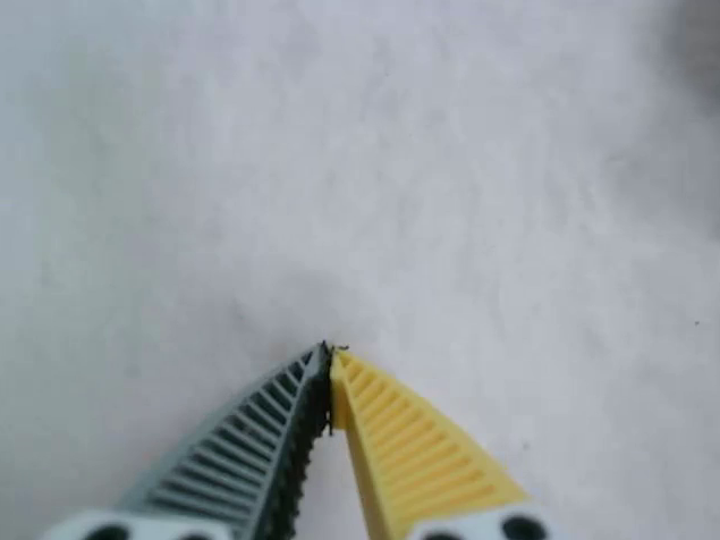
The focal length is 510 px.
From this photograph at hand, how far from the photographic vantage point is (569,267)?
14.4 centimetres

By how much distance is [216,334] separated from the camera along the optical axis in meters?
0.15

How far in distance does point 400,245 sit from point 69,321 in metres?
0.10

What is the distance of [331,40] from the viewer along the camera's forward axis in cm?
16.1

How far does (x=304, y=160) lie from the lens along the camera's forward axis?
155 mm

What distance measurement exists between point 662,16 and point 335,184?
4.38 inches

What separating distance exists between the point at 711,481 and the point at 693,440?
0.037ft

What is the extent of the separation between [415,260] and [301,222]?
0.117 ft

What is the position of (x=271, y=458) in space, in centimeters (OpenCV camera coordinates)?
(-1.6, 3.4, 9.1)

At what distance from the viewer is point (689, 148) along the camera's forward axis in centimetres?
14.7

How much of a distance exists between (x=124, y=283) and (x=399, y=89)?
0.330 feet

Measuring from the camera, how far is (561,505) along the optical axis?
0.439ft

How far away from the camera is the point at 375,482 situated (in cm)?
8.8

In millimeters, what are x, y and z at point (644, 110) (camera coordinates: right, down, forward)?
(83, -46, 149)

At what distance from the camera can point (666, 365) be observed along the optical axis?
0.452ft

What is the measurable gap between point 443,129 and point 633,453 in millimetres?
103

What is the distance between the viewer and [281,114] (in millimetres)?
158

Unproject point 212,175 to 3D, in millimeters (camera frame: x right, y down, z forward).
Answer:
(-45, -29, 156)
